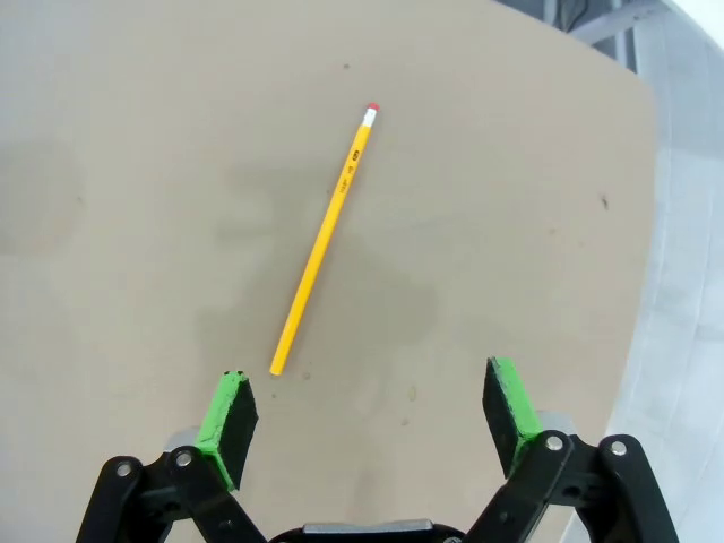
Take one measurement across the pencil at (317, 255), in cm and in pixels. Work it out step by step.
True span ≈ 19.0 cm
Edges: (274, 374), (373, 103)
Apparent span = √((373 − 274)² + (374 − 103)²) = 289 px
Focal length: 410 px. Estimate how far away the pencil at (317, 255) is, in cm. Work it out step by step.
Depth = focal length × true span / apparent span = 410 × 19.0 / 289 = 27.0 cm
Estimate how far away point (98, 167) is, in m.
0.220
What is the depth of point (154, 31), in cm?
21.5
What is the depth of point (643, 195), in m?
0.322
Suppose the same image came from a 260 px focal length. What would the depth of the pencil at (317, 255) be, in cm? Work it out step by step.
Depth = focal length × true span / apparent span = 260 × 19.0 / 289 = 17.1 cm
